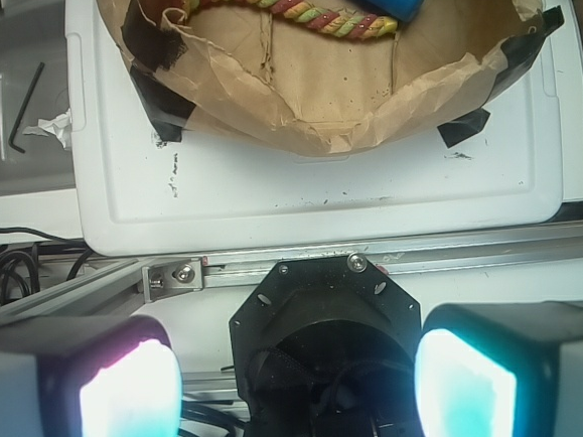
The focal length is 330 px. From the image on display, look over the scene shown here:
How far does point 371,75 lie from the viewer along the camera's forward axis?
0.896ft

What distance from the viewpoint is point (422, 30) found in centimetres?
25.9

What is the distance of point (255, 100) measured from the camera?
0.15 metres

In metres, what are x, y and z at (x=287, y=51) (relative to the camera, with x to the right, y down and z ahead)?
(-0.003, -0.137, 0.270)

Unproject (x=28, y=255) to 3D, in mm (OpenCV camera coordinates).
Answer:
(-251, 35, 296)

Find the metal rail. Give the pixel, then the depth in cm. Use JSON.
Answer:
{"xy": [381, 259], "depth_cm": 29.3}

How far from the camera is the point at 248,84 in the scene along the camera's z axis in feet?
0.48

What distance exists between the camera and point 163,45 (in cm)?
14.9

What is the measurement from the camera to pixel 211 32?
26.3cm

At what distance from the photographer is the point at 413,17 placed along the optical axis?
0.26 meters

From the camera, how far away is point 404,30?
10.51 inches

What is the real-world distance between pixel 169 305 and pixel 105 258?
0.07 meters
